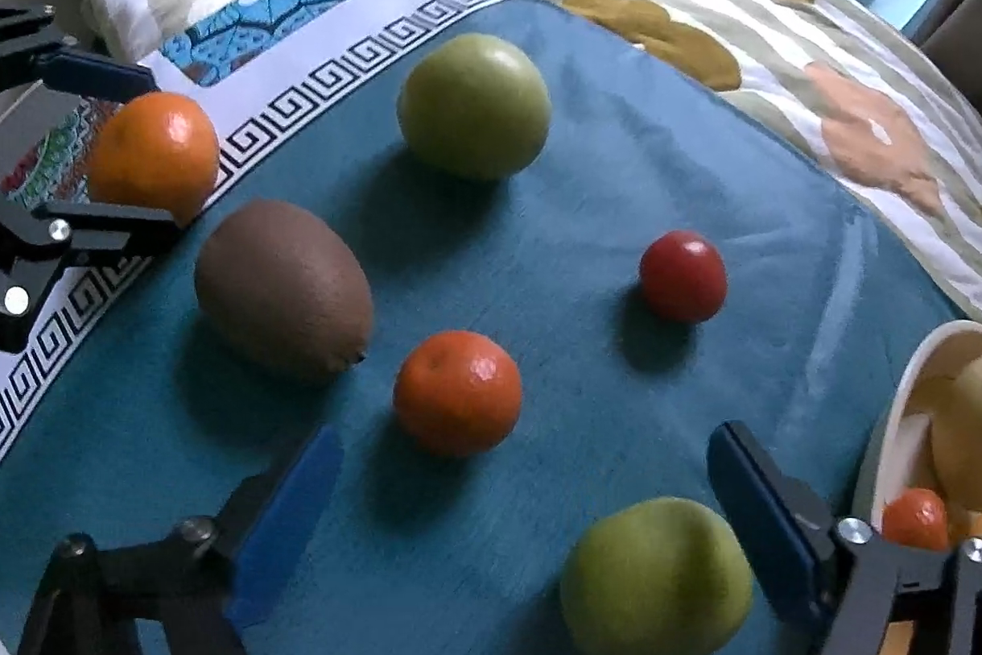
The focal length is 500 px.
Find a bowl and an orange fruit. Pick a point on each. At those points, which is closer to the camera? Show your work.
Bowl: pixel (897, 459), depth ~ 15.9 cm
Orange fruit: pixel (460, 383), depth ~ 12.5 cm
Depths: 12.5 < 15.9
Closer: orange fruit
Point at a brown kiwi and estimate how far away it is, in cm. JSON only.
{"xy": [280, 284], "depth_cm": 12.6}
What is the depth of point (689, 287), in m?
0.16
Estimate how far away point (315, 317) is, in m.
0.13
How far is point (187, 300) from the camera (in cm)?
15.1
